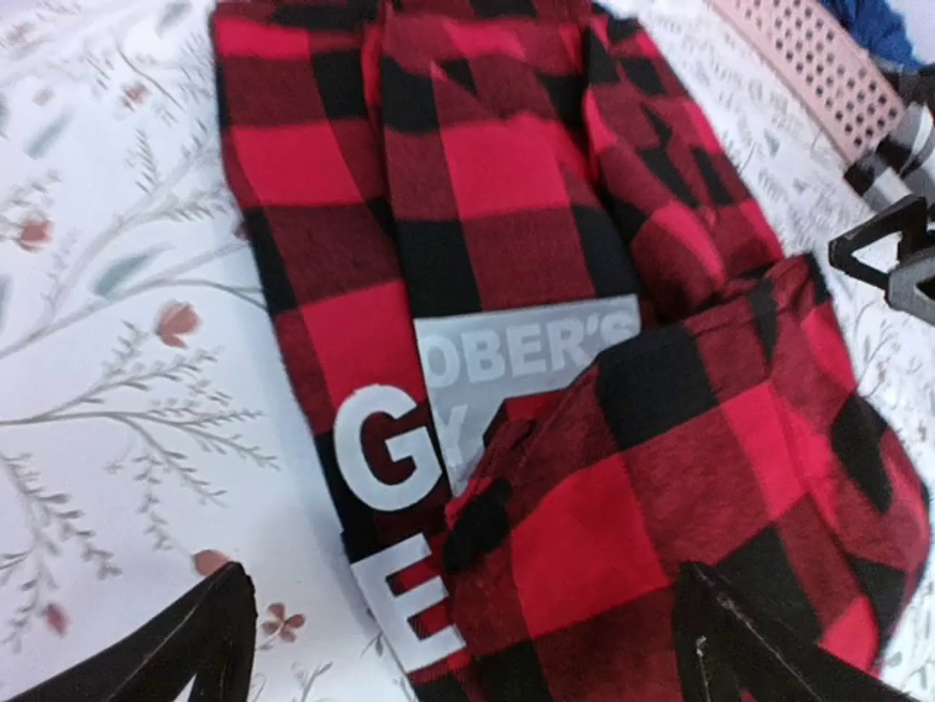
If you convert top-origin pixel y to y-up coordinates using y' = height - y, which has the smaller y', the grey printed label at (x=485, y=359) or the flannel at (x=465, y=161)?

The grey printed label.

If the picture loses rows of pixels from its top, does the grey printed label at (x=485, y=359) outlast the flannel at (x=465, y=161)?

Yes.

